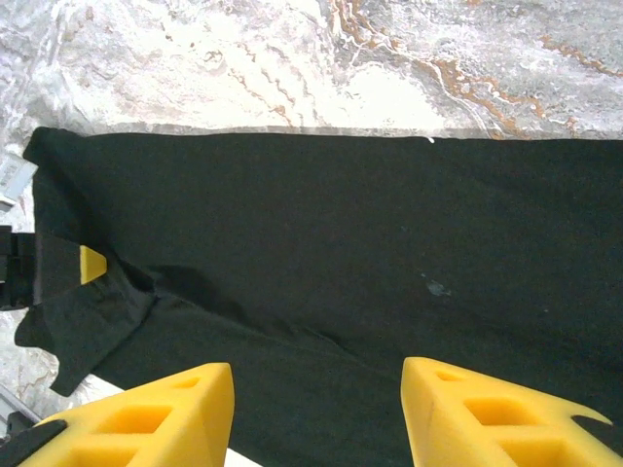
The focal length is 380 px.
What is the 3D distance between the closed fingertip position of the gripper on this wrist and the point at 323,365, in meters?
0.179

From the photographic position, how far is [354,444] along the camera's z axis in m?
0.252

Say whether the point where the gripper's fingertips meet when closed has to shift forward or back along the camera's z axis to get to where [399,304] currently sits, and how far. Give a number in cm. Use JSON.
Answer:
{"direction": "forward", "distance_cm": 14.3}

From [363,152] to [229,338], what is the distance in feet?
0.592

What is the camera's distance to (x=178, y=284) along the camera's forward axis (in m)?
0.336

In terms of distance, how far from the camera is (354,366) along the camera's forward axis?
0.251 metres

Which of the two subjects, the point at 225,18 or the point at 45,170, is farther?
the point at 45,170

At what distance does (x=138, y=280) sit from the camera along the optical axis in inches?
14.29

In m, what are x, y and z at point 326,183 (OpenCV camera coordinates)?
(0.009, -0.035, 0.261)

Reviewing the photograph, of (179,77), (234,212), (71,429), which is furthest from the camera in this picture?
(179,77)

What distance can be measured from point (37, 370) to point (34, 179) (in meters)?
0.235

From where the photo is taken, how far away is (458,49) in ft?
0.712

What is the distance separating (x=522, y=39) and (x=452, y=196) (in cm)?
9.0

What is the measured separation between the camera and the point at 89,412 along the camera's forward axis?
0.221 feet

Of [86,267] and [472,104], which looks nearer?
[472,104]

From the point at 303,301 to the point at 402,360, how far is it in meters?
0.078

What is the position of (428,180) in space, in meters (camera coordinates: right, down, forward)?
(0.069, -0.032, 0.226)

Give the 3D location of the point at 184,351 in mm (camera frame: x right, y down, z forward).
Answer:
(-113, 104, 333)

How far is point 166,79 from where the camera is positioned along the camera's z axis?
342 millimetres

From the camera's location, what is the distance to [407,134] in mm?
233

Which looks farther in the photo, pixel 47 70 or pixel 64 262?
pixel 47 70

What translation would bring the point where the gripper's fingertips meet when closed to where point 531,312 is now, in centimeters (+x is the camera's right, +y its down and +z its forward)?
(11.5, 0.6, 10.7)

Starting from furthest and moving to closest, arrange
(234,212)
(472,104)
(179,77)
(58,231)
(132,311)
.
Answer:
(58,231) > (132,311) > (179,77) > (234,212) > (472,104)

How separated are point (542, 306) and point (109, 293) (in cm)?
37.1

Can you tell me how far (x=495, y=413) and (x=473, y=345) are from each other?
15.6 cm

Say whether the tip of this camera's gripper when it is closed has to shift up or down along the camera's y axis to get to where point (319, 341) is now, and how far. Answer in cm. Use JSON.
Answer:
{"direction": "down", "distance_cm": 4.0}

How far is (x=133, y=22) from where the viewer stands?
1.200ft
